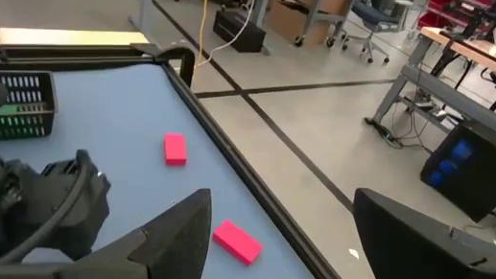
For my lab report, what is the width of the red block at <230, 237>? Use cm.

My estimate is 3.1 cm.

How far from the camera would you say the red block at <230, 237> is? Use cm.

38.3 cm.

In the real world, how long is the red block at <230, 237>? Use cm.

Best guess, 5.9 cm.

